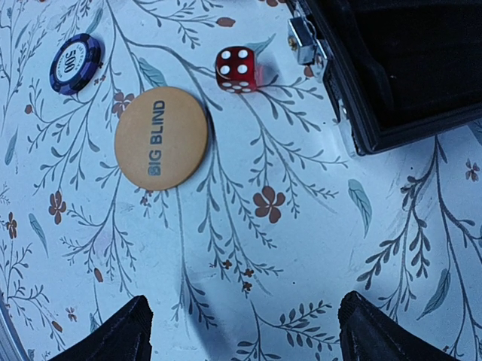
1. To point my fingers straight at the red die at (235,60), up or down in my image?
up
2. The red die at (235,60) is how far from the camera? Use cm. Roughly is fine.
9
